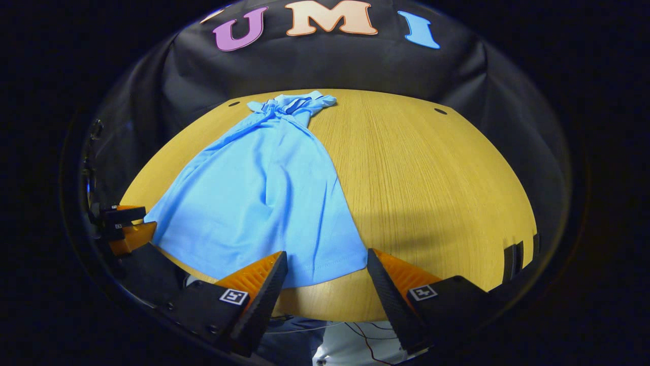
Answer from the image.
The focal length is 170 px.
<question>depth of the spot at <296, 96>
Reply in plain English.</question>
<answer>The image puts the spot at <296, 96> at a depth of 47.3 centimeters.</answer>
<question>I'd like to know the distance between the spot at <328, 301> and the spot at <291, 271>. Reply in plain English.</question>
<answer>A straight line from the spot at <328, 301> to the spot at <291, 271> would be 4.8 centimeters long.</answer>
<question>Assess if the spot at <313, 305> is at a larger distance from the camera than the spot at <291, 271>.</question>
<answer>No</answer>
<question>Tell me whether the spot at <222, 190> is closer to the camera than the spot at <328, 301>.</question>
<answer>No</answer>
